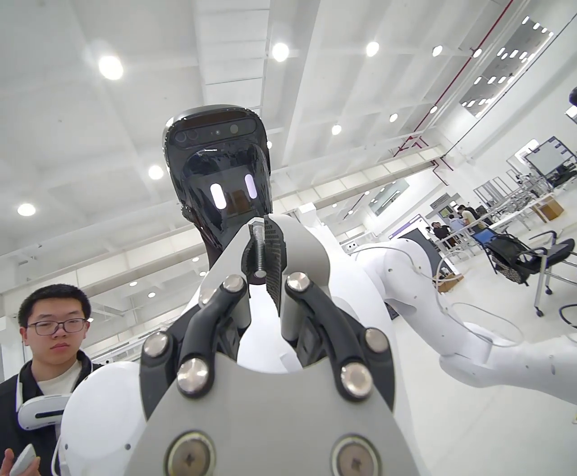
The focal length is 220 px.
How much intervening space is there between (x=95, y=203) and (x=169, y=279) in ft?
9.090

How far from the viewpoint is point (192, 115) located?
0.866 ft

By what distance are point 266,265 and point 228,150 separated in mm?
231

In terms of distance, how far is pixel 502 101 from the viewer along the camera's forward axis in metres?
5.053

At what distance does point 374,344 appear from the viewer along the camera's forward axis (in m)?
0.068

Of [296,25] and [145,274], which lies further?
[145,274]

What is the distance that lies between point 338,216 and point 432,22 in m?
5.327

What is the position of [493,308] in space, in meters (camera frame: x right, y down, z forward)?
(2.293, 0.813, 2.087)

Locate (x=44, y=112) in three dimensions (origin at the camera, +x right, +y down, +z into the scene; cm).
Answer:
(-326.4, -168.1, 278.0)

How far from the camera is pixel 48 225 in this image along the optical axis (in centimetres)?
406.4

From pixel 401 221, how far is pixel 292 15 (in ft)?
19.945

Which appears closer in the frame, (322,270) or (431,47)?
(322,270)

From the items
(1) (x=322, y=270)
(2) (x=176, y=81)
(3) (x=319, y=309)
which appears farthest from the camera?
(2) (x=176, y=81)

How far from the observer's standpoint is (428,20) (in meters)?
3.868

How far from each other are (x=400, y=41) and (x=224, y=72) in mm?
3706

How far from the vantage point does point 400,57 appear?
14.345ft

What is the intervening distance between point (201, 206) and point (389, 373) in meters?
0.299

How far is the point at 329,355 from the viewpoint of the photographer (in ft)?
0.212

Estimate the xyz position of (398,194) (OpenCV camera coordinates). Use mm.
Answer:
(4136, -1236, 7218)

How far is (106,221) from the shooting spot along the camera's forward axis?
454.0cm

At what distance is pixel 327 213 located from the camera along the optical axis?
23.851ft

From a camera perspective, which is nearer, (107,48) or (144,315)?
(107,48)

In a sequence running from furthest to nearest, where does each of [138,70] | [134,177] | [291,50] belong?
[134,177]
[291,50]
[138,70]
